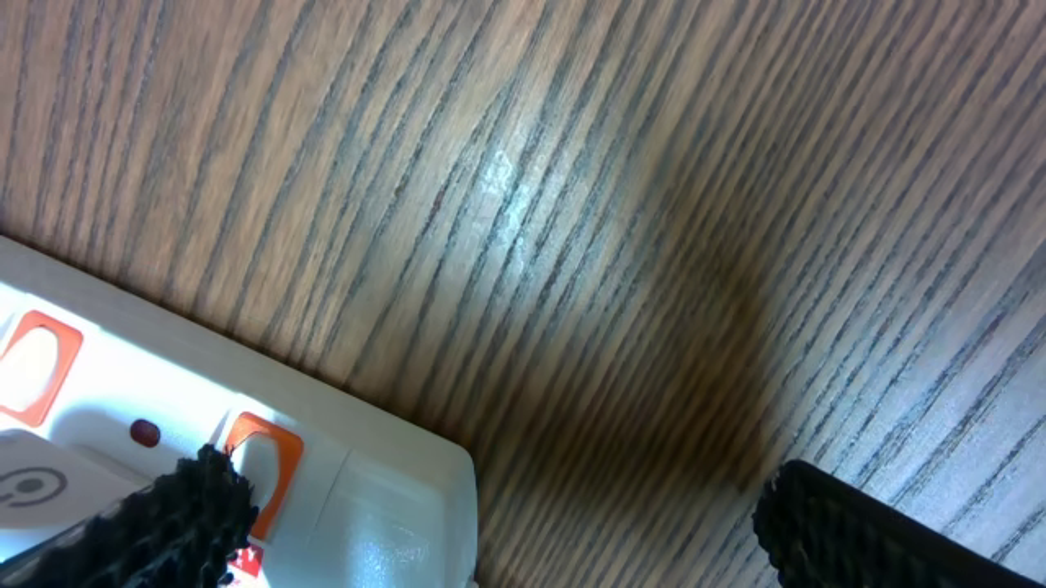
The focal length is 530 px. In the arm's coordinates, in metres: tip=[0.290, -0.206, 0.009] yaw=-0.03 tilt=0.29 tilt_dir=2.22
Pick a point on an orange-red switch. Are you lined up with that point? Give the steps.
Orange-red switch: pixel (262, 454)
Spot straight below the gripper: (534, 435)
Gap right in the picture ≈ -0.051 m
Gap up in the picture ≈ 0.001 m
Picture right, in the arm's axes = (cos(yaw), sin(yaw)) = (cos(-0.03), sin(-0.03)) = (1.000, -0.030)
Picture up, in the arm's axes = (-sin(yaw), cos(yaw)) = (0.030, 1.000)
Move = gap right · picture right + gap up · picture up = -0.051 · (1.000, -0.030) + 0.001 · (0.030, 1.000) = (-0.051, 0.003) m
Goal = tip + move = (0.290, -0.206) + (-0.051, 0.003) = (0.239, -0.203) m
Length of the move = √((-0.051)² + 0.003²) = 0.051 m
Lined up (within 0.02 m)? 0.051 ≥ 0.02, so no
